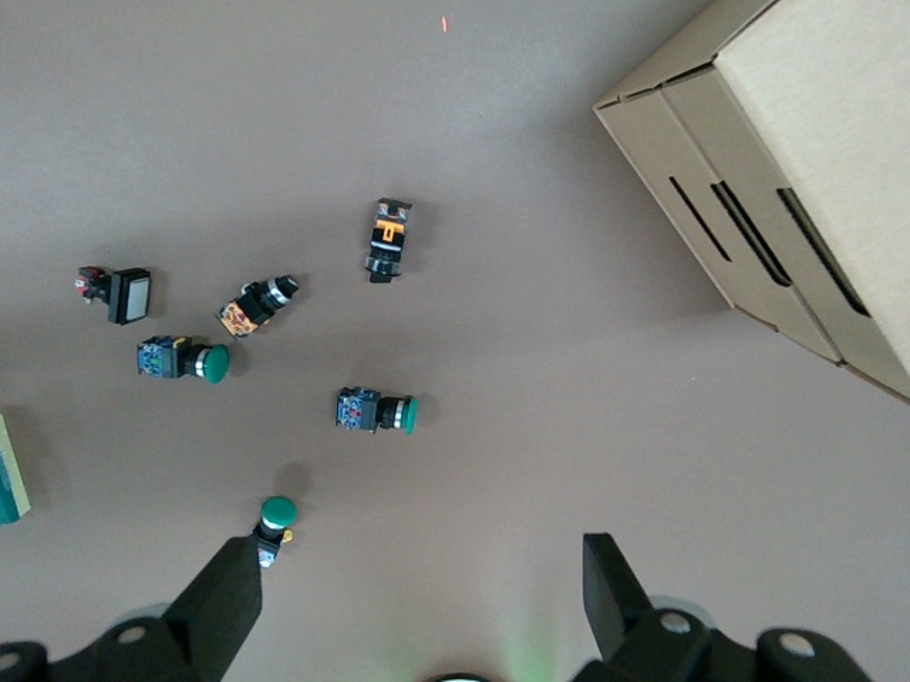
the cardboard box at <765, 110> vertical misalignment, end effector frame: 6.2in up.
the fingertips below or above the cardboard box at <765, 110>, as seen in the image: Below.
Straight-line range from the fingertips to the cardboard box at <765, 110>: 9.7in.
